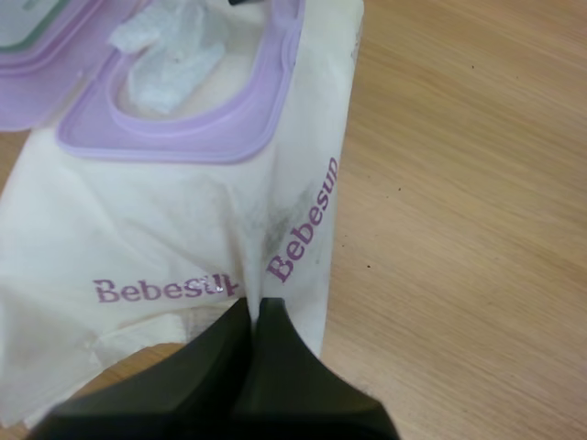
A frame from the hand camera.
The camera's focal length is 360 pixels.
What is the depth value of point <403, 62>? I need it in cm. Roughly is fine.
26 cm
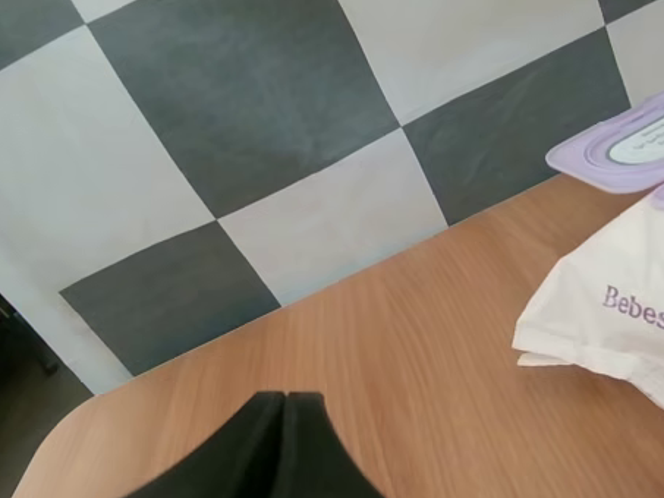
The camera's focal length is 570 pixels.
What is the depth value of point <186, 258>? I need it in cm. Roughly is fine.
45 cm
